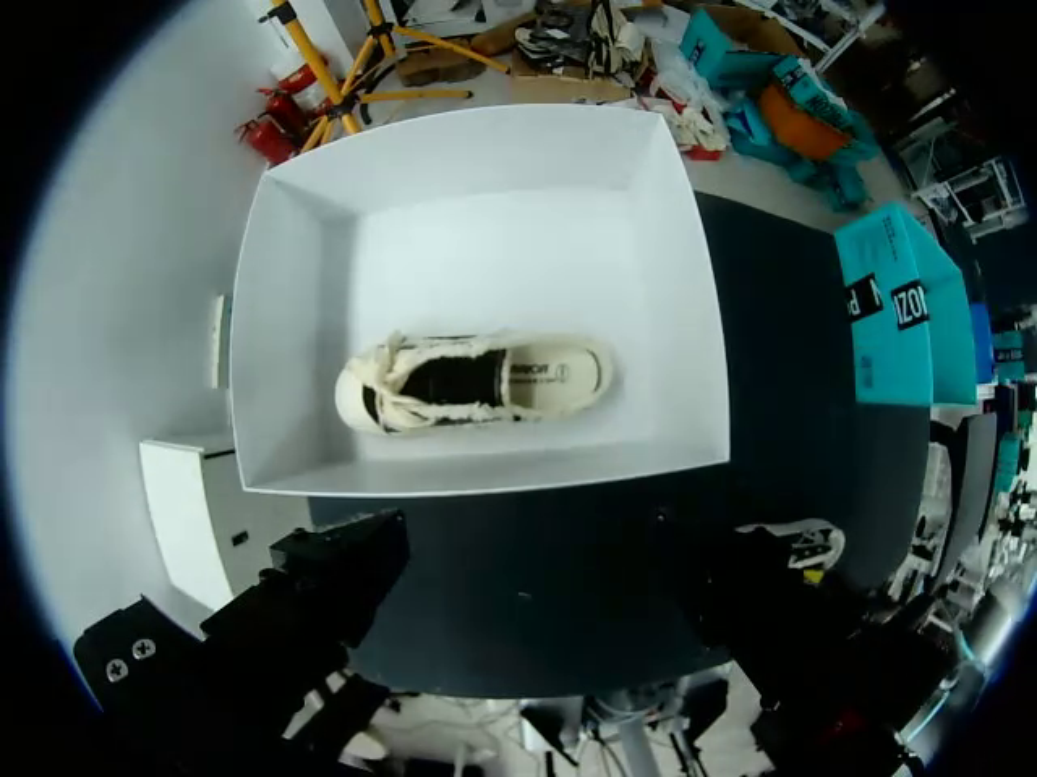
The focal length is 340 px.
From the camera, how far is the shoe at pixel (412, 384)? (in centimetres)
28.2 cm.
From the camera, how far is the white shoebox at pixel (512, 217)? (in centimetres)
34.0 cm.
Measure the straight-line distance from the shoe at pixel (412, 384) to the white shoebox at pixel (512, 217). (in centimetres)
21.2 cm.
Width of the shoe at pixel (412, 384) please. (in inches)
2.6 in.
